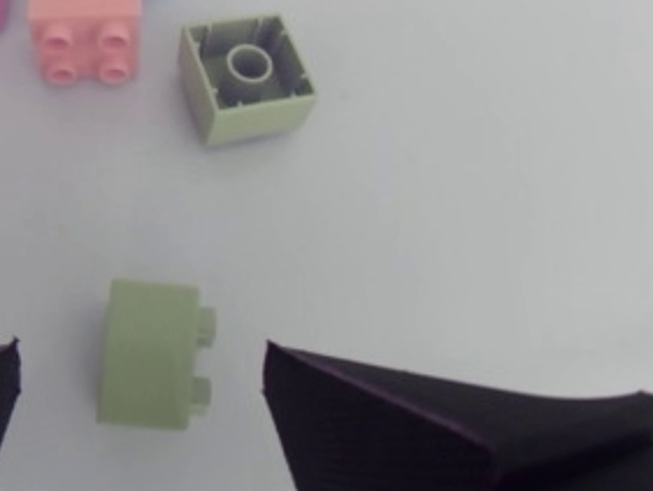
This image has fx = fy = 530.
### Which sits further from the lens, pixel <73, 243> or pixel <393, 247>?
pixel <393, 247>

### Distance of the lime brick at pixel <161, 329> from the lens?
0.106 m

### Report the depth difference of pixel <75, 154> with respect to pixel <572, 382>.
-0.042 m

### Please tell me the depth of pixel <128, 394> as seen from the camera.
0.101 m

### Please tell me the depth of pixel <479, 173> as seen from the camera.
0.187 m

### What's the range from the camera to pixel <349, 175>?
0.167 m

